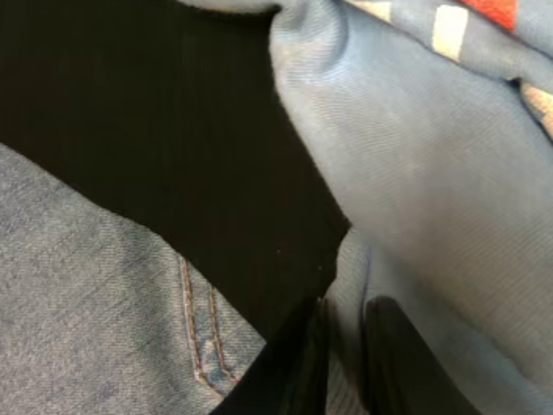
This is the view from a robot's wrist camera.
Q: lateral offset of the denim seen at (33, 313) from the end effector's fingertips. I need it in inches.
3.0 inches left.

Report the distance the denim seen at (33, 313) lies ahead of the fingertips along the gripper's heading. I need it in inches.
About 0.9 inches.

